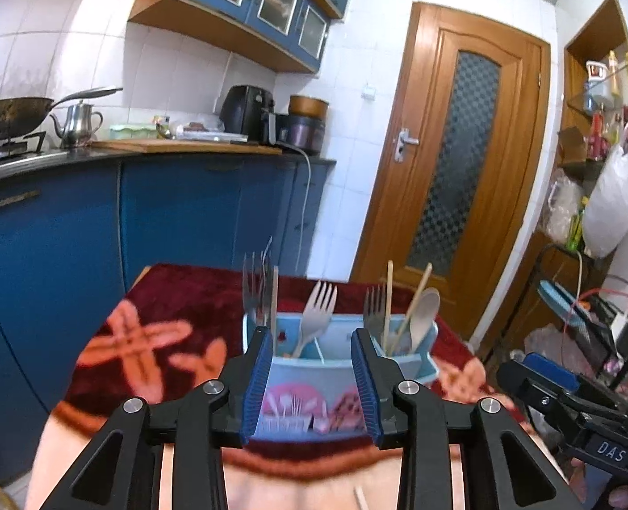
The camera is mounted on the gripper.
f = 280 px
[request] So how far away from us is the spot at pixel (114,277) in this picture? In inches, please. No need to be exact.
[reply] 22in.
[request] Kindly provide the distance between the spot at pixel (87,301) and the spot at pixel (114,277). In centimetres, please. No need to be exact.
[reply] 10cm.
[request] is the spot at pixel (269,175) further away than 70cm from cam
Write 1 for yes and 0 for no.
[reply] 1
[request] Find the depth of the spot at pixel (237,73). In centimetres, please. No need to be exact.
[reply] 123cm.
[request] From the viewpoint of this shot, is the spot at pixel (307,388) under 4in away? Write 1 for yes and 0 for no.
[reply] 0
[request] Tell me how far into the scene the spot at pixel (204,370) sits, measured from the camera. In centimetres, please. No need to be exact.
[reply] 28cm.
